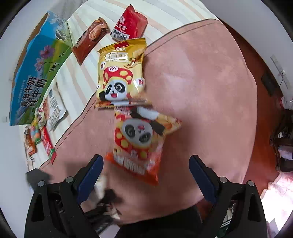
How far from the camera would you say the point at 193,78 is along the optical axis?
0.436 feet

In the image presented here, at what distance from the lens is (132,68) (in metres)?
0.141

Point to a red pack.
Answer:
[130, 23]

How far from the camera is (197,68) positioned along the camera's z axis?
0.131 metres

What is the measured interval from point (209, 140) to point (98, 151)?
0.552 ft

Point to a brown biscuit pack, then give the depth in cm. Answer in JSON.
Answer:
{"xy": [89, 38], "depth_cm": 15.4}

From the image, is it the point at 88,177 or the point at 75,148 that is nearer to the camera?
the point at 88,177

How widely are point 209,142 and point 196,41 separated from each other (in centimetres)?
15.1

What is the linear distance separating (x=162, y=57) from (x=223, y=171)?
186 millimetres

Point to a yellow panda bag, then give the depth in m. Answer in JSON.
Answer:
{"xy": [121, 73], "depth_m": 0.143}

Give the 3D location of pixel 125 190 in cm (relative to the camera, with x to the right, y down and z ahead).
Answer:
(-3.4, 11.0, 16.4)

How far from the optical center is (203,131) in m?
0.133

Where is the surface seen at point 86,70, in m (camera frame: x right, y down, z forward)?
(-0.104, -0.094, 0.161)

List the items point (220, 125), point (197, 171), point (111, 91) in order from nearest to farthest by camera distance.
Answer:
point (197, 171)
point (220, 125)
point (111, 91)

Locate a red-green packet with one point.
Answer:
(48, 144)

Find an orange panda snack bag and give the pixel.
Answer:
(141,142)

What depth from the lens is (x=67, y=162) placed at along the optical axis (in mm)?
196

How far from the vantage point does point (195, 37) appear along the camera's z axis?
125 millimetres

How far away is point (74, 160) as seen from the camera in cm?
18.9

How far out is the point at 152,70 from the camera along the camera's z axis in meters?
0.144

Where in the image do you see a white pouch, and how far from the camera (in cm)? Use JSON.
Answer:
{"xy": [55, 111], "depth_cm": 19.4}

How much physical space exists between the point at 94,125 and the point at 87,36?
0.185 metres

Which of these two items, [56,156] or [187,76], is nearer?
[187,76]
